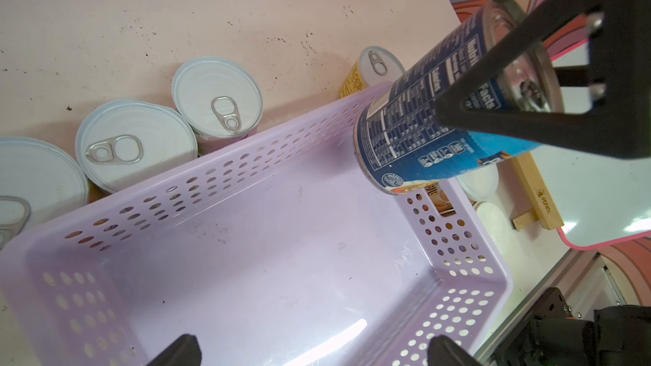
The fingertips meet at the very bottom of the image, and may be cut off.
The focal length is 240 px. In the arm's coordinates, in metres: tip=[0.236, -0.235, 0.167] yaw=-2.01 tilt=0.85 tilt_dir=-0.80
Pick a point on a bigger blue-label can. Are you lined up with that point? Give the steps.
Bigger blue-label can: at (426, 123)
Where the gripper would land if it went straight down: (252, 317)
Error right in the picture ≈ 0.080 m
Error up in the picture ≈ 0.119 m
Picture right, in the arm's axes = (cos(yaw), sin(yaw)) = (cos(-2.01), sin(-2.01)) = (-0.425, -0.905)
Picture up, in the arm's axes = (-sin(yaw), cos(yaw)) = (0.905, -0.425)
Move = error right · picture right + error up · picture up = 0.080 · (-0.425, -0.905) + 0.119 · (0.905, -0.425) = (0.074, -0.123) m
Target = tip + move = (0.236, -0.235) + (0.074, -0.123) = (0.310, -0.358) m
Distance to move = √(0.074² + (-0.123)²) = 0.144 m
Lined up (within 0.02 m)? 0.144 ≥ 0.02, so no
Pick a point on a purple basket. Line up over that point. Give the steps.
Purple basket: at (265, 281)
Where the gripper would land if it went straight down: (252, 317)
Error right in the picture ≈ 0.012 m
Error up in the picture ≈ 0.032 m
Picture right, in the arm's axes = (cos(yaw), sin(yaw)) = (cos(-2.01), sin(-2.01)) = (-0.425, -0.905)
Picture up, in the arm's axes = (-sin(yaw), cos(yaw)) = (0.905, -0.425)
Move = error right · picture right + error up · picture up = 0.012 · (-0.425, -0.905) + 0.032 · (0.905, -0.425) = (0.024, -0.024) m
Target = tip + move = (0.236, -0.235) + (0.024, -0.024) = (0.260, -0.259) m
Distance to move = √(0.024² + (-0.024)²) = 0.034 m
Lined up to begin with (within 0.02 m)? 0.034 ≥ 0.02, so no
